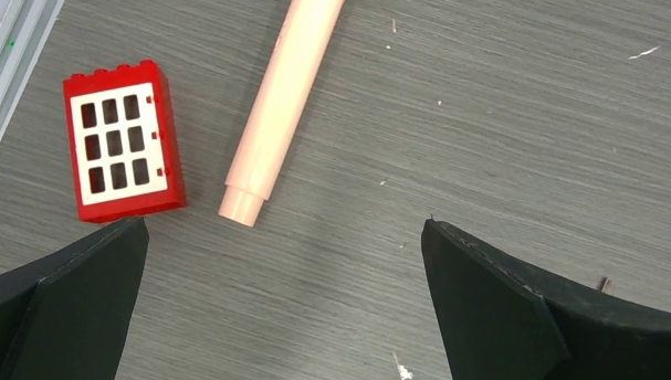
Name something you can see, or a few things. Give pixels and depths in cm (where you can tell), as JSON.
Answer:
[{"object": "red toy window block", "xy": [122, 139]}, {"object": "pink toy microphone", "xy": [293, 70], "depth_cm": 31.3}]

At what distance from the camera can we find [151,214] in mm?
323

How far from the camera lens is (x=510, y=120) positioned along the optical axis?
0.35 m

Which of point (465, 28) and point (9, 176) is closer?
point (9, 176)

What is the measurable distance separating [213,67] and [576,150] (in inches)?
10.56

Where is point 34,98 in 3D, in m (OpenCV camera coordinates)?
(-0.220, -0.066, 0.326)

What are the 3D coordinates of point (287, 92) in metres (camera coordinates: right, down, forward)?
(-0.032, -0.065, 0.312)

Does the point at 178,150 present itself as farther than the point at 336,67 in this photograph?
No

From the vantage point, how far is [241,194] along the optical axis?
30.4 cm

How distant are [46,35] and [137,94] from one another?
10.6 centimetres

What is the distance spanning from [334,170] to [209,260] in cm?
10.6

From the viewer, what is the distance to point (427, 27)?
1.178 ft

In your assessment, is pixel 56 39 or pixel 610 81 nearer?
pixel 56 39

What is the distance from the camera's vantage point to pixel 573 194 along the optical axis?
351 mm

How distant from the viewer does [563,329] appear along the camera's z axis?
0.08m

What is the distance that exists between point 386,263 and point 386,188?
0.170 feet

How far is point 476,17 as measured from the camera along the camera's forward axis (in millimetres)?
363

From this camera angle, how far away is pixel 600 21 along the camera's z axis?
1.218 ft
